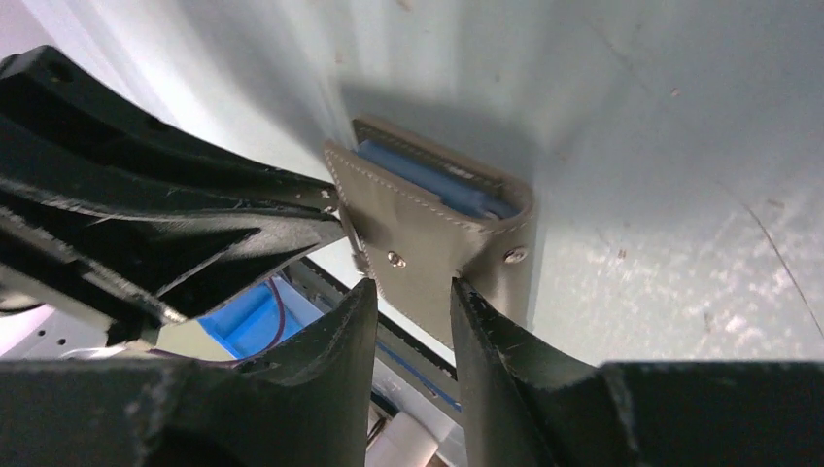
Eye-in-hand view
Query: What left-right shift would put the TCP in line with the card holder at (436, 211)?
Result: My estimate is 7 mm to the right.
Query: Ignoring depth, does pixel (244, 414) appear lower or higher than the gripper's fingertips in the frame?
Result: In the frame, pixel (244, 414) appears lower than the gripper's fingertips.
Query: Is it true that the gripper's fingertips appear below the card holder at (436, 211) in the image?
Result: Yes.
